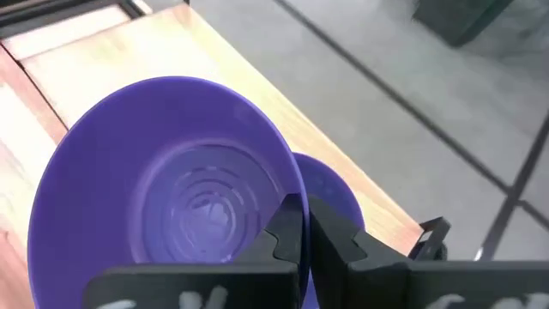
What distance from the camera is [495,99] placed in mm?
2076

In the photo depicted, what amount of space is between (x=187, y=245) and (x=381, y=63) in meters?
2.19

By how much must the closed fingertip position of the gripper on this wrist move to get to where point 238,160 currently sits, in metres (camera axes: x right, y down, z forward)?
(-0.030, -0.017, 0.037)

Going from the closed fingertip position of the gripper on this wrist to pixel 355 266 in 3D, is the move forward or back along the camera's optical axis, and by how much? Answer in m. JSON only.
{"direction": "back", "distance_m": 0.053}

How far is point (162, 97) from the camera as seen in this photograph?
0.419 ft

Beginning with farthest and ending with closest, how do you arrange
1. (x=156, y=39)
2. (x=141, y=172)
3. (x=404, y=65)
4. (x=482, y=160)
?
(x=404, y=65)
(x=482, y=160)
(x=156, y=39)
(x=141, y=172)

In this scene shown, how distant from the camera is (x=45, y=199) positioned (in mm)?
121

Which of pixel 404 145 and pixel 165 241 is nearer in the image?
pixel 165 241

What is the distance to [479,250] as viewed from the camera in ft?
4.72

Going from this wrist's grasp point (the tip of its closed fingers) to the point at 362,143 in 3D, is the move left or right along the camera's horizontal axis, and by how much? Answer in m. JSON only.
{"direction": "right", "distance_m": 0.506}

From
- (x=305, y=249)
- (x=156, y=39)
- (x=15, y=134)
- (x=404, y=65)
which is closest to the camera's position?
(x=305, y=249)

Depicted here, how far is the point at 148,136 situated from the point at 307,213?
0.10 meters

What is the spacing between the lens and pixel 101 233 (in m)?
0.14

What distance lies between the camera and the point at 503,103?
2.07 meters

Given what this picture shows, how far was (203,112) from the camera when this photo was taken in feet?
0.44

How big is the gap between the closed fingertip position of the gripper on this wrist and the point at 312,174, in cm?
12.8

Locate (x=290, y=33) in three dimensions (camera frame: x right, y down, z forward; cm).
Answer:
(11.0, -90.1, 203.5)

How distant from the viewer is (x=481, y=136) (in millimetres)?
1855

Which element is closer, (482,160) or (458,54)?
(482,160)

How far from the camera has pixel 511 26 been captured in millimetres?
2575

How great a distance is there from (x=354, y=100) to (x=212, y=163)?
1.79 metres

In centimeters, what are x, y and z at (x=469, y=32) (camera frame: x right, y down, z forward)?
(156.1, -100.0, 220.7)

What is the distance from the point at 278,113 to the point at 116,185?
0.21m

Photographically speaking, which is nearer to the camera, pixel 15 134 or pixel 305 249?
pixel 305 249

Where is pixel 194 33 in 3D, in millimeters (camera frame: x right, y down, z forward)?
(-103, -155, 350)

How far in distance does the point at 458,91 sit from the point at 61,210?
2455mm

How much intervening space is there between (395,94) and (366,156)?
59.8cm
